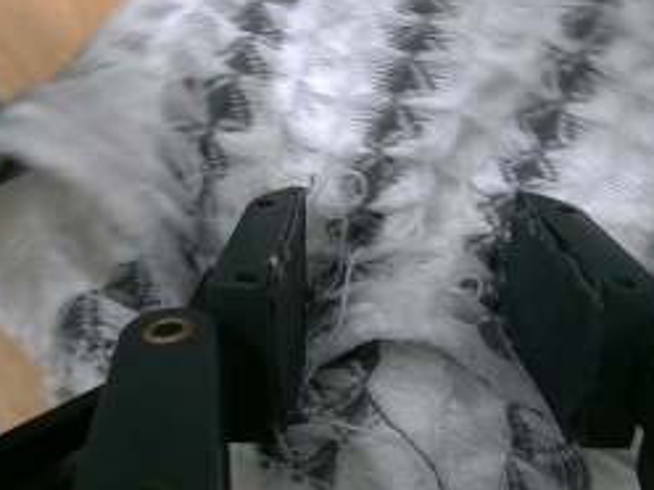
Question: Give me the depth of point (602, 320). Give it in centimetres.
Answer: 6.6 cm

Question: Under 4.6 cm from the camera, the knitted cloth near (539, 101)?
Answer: no

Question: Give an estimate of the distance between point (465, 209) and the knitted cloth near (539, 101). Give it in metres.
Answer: 0.026 m

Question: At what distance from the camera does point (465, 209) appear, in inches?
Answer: 3.9 in

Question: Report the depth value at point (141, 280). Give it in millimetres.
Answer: 93 mm

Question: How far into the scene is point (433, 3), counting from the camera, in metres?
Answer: 0.118 m

